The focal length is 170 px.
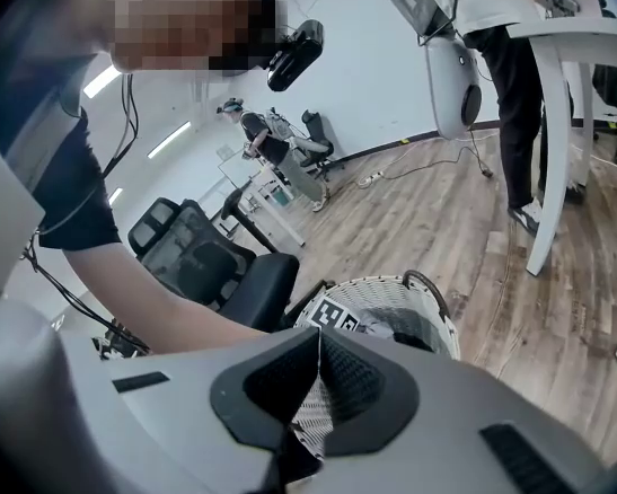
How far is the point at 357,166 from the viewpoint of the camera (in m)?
2.350

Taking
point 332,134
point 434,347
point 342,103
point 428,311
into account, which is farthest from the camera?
point 332,134

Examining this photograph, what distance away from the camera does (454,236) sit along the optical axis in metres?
0.685

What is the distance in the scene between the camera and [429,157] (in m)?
1.292

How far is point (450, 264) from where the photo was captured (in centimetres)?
61.9

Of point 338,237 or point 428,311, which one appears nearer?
point 428,311

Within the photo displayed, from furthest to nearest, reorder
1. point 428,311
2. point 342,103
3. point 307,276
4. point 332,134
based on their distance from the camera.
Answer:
point 332,134
point 342,103
point 307,276
point 428,311

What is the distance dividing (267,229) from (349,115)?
7.350ft

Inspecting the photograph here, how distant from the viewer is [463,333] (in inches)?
16.78

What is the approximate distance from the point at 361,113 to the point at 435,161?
4.555 feet

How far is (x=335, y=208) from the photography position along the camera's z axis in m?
1.792

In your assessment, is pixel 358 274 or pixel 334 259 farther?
pixel 334 259

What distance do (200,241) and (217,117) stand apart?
552.1 centimetres

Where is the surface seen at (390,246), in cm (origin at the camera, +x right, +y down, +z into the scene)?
(48.6, -0.2, 93.9)

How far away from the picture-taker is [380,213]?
1.213m

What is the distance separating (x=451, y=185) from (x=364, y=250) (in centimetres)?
77.3

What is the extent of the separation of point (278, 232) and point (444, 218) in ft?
6.823

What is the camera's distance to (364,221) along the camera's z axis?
1280mm

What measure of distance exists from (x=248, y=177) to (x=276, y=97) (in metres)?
2.734

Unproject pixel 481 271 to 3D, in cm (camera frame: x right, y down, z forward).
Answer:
(70.4, 10.5, 49.9)

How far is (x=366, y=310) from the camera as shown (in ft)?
1.605

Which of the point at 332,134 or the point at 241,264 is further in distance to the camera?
the point at 332,134

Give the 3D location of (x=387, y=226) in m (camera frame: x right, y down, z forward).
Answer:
(0.533, -0.142, 1.075)
